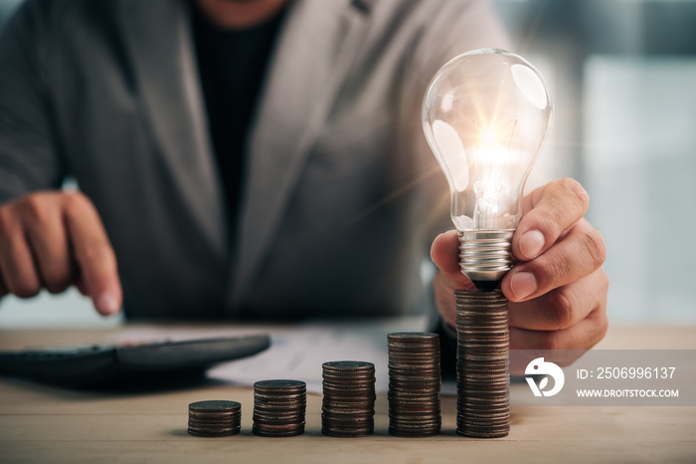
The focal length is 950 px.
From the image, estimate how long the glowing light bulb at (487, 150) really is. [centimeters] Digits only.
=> 11
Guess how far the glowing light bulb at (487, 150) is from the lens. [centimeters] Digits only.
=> 44
